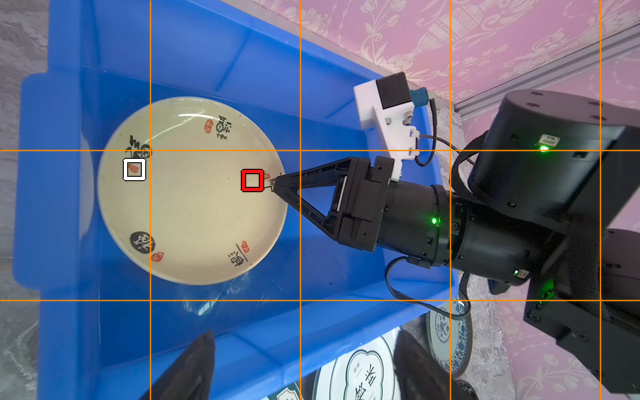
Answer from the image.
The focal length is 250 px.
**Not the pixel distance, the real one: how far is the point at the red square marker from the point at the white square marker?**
10.0 centimetres

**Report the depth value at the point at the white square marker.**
18.7 centimetres

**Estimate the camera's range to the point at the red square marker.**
25.6 centimetres

